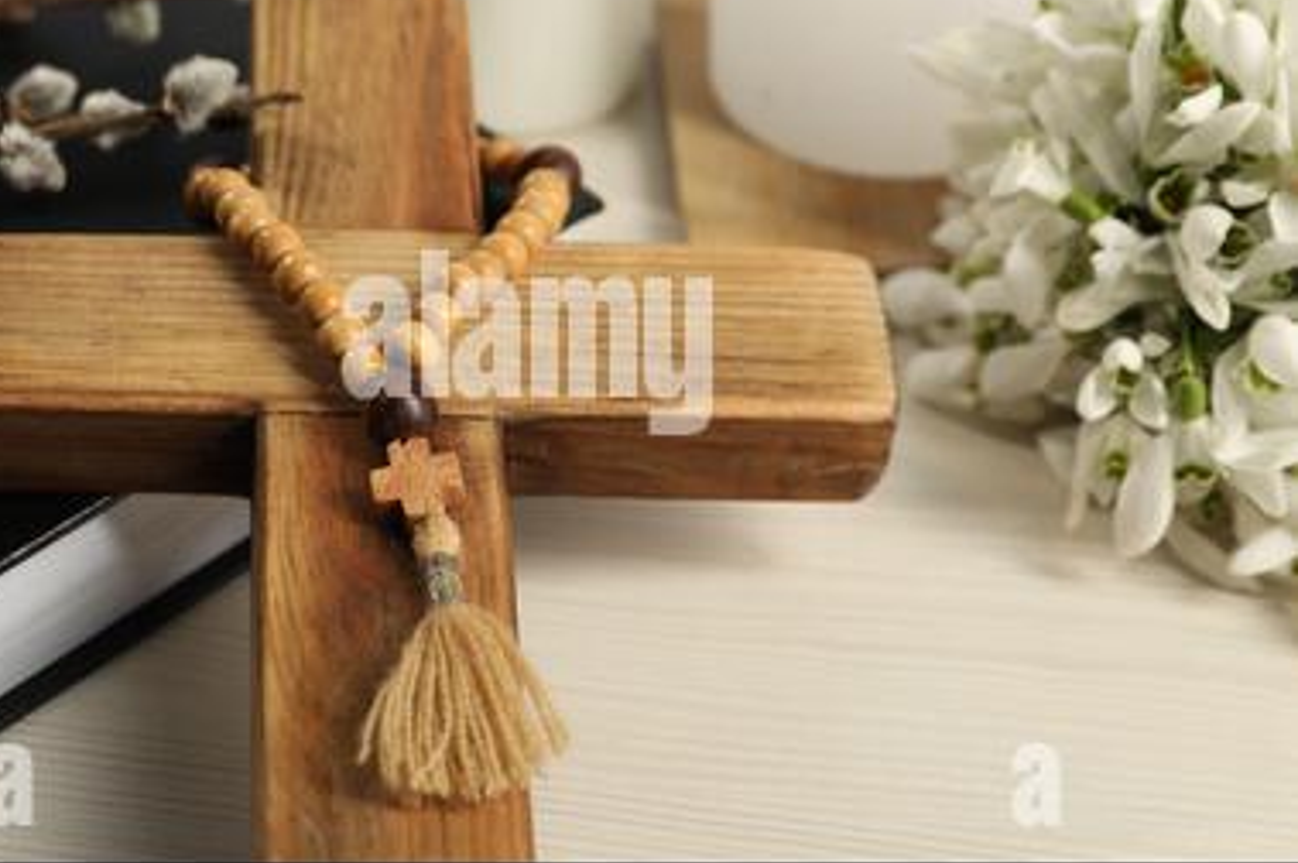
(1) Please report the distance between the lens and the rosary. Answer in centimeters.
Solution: about 57.3 cm
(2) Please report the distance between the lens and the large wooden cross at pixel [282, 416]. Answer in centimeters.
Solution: about 61.2 cm
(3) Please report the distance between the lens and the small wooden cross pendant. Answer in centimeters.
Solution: about 59.7 cm
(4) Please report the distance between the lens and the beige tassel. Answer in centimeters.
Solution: about 56.8 cm
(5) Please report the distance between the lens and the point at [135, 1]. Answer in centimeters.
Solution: about 73.2 cm
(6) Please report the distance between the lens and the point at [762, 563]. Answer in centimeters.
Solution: about 66.2 cm
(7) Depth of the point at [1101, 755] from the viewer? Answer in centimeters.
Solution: about 62.4 cm
